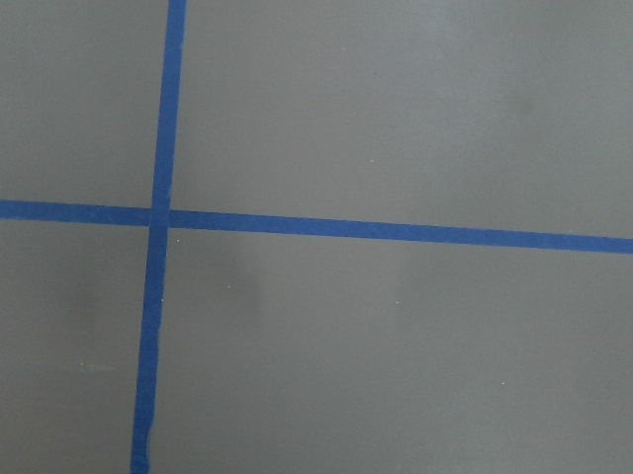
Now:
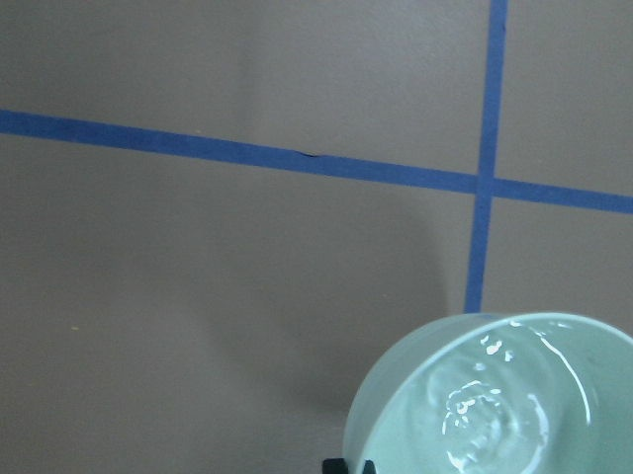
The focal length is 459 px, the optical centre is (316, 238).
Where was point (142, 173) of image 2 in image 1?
[539, 262]
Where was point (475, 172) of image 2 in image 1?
out of view
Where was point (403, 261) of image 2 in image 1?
out of view
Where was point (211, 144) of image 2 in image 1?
[580, 238]
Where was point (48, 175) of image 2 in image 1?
[481, 268]
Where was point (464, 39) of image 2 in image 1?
out of view
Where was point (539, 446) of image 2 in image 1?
out of view
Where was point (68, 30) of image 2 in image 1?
[486, 167]
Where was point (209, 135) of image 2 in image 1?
[578, 232]
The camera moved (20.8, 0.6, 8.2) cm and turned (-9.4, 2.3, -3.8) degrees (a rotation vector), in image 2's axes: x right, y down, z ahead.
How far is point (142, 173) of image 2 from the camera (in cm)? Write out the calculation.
Match in image 1: (539, 262)
Lens distortion: small
Corrected for the turn = (539, 262) rotated by (9.4, -2.3, 3.8) degrees = (518, 201)
Shift in x = 518 - 142 = 376 px
Pixels from centre = 518 - 316 = 202 px
Depth = (focal length · move right - pixels from centre · move ahead) / shift = (459 · 20.8 - 202 · 8.2) / 376 = (9547.2 - 1656.4) / 376 = 7890.8 / 376 = 21.0 cm
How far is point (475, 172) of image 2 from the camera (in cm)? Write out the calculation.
Match in image 1: out of view, so can't triangulate
Depth ≈ 24.2 cm
